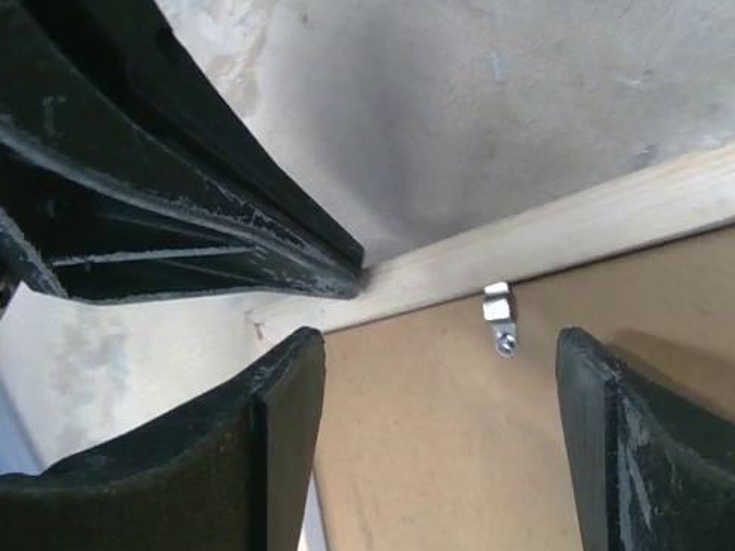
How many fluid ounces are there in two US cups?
16 US fluid ounces
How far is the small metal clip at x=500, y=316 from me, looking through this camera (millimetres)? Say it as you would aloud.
One hundred seventy millimetres.
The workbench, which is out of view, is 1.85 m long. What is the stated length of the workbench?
The workbench is stated to be 1.85 m long.
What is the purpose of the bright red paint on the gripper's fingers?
The gripper's fingers are not bright red; they are black or very dark.
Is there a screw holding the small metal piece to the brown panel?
Yes, there is.
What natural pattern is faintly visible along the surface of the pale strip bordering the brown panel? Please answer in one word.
Grain
